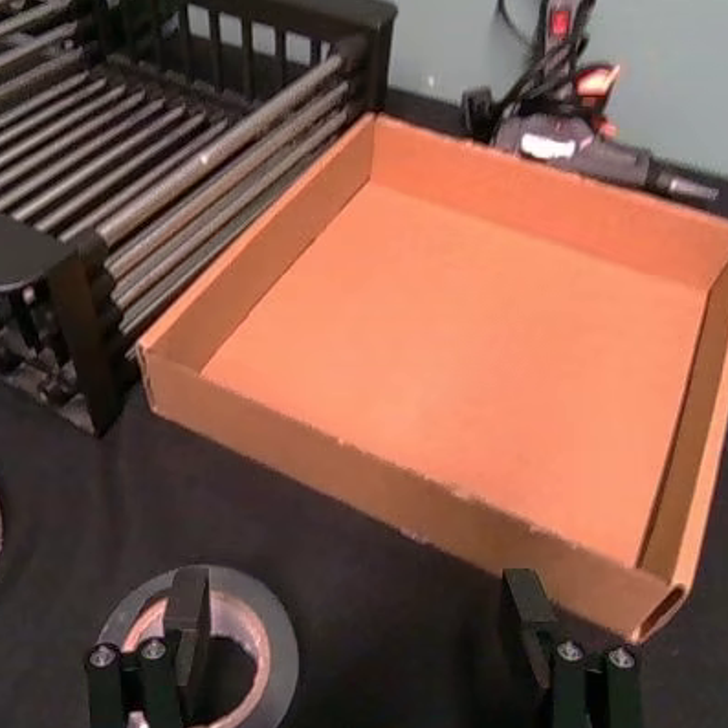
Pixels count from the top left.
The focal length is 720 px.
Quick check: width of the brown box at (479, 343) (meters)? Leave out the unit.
0.201
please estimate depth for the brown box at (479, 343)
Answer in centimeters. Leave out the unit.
32.9
